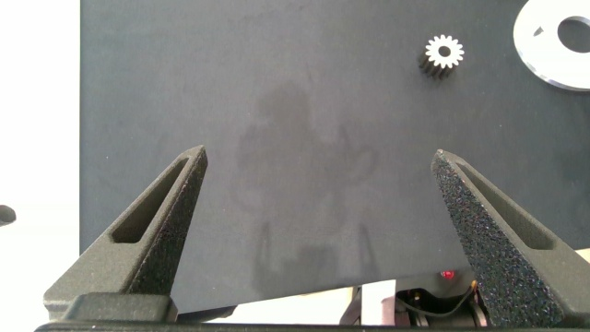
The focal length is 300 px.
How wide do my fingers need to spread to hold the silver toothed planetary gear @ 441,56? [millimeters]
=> ~41 millimeters
